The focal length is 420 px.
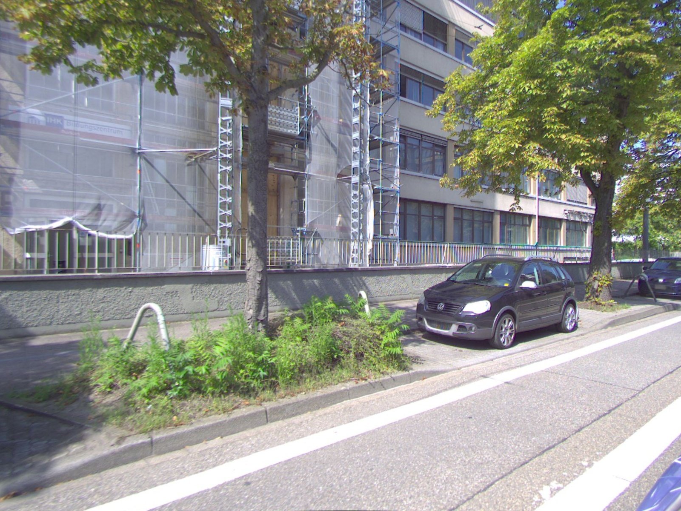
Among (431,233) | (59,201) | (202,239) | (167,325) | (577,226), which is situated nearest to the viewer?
(167,325)

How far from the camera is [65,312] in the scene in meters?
7.18

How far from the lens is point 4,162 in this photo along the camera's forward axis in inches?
435

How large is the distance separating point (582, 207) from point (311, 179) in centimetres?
3441

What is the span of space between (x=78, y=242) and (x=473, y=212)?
2498 centimetres

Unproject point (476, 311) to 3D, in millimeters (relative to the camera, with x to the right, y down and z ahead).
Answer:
(2233, 891, 6902)

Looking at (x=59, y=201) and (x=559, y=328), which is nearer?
(x=559, y=328)

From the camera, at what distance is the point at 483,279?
783 centimetres

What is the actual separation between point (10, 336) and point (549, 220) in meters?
39.1

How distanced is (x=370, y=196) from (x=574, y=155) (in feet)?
27.5

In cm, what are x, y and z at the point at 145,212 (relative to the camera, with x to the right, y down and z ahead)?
(-555, -119, 1215)

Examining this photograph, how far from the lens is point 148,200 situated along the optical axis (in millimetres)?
12170

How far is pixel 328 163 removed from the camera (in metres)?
16.0

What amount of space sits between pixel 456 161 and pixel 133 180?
33.5ft

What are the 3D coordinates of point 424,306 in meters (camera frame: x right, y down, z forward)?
(1.49, 0.87, 7.47)

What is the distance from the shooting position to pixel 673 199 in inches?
786

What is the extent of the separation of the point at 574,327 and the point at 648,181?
57.0 feet

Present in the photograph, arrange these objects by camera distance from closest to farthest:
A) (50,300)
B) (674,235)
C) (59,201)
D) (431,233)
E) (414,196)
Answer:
(50,300) < (59,201) < (414,196) < (431,233) < (674,235)

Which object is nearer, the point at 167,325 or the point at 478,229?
the point at 167,325

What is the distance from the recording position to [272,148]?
522cm

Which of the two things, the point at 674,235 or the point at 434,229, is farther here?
the point at 674,235

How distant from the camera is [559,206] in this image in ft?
125

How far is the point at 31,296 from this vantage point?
688 centimetres
